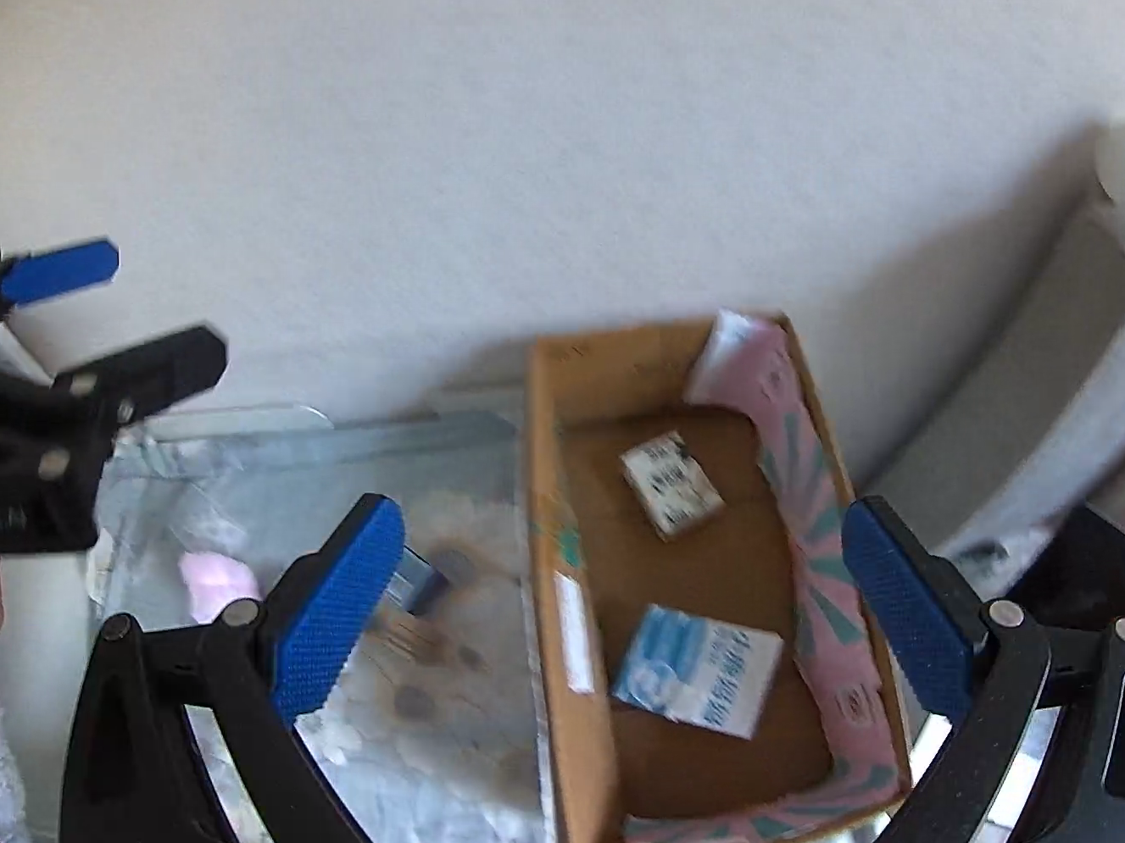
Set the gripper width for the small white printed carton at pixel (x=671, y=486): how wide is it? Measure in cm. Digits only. 5
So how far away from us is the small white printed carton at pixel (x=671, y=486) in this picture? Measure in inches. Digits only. 13
